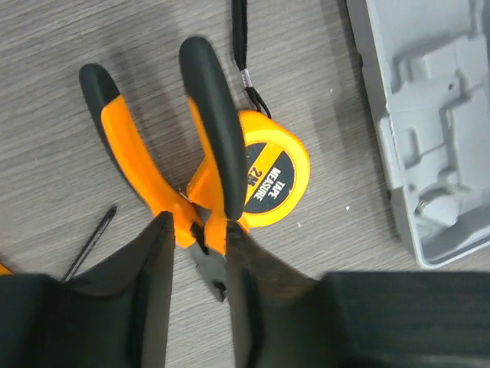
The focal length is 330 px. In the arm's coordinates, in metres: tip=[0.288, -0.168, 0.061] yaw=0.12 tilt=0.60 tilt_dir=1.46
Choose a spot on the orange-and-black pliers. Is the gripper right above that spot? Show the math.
Orange-and-black pliers: pixel (202, 238)
Going straight down, the gripper lands at: (189, 200)
Error right in the image ≈ 0.005 m
Error up in the image ≈ -0.018 m
Image right, in the arm's axes = (cos(yaw), sin(yaw)) = (cos(0.12), sin(0.12)) = (0.993, 0.120)
Image up, in the arm's axes = (-sin(yaw), cos(yaw)) = (-0.120, 0.993)
Move = error right × image right + error up × image up = 0.005 × (0.993, 0.120) + (-0.018) × (-0.120, 0.993) = (0.007, -0.017) m
Goal = tip + move = (0.288, -0.168) + (0.007, -0.017) = (0.295, -0.185) m
Length of the move = √(0.007² + (-0.017)²) = 0.018 m
Lined up (within 0.02 m)? 0.018 < 0.02, so yes
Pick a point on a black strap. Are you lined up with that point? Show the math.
Black strap: pixel (238, 57)
Going straight down, the gripper lands at: (189, 200)
Error right in the image ≈ 0.026 m
Error up in the image ≈ 0.074 m
Image right, in the arm's axes = (cos(yaw), sin(yaw)) = (cos(0.12), sin(0.12)) = (0.993, 0.120)
Image up, in the arm's axes = (-sin(yaw), cos(yaw)) = (-0.120, 0.993)
Move = error right × image right + error up × image up = 0.026 × (0.993, 0.120) + 0.074 × (-0.120, 0.993) = (0.017, 0.077) m
Goal = tip + move = (0.288, -0.168) + (0.017, 0.077) = (0.305, -0.091) m
Length of the move = √(0.017² + 0.077²) = 0.079 m
Lined up (within 0.02 m)? 0.079 ≥ 0.02, so no
